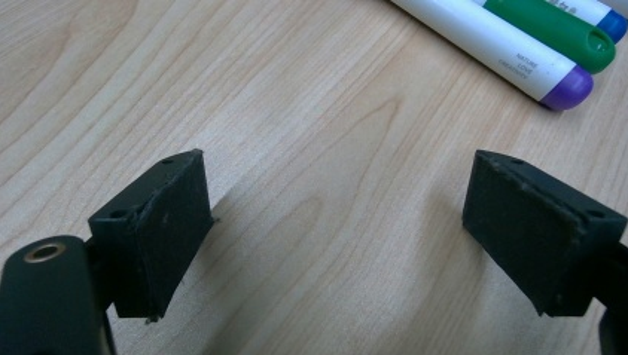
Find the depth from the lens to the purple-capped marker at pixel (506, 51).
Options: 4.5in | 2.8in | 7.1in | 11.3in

4.5in

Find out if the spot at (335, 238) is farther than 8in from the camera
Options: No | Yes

No

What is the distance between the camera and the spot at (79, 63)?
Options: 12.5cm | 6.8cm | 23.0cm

12.5cm

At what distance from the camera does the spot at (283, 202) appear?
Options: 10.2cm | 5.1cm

10.2cm

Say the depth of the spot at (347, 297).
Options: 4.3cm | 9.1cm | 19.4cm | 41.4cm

9.1cm

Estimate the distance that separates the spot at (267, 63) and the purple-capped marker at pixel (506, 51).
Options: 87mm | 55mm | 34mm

87mm

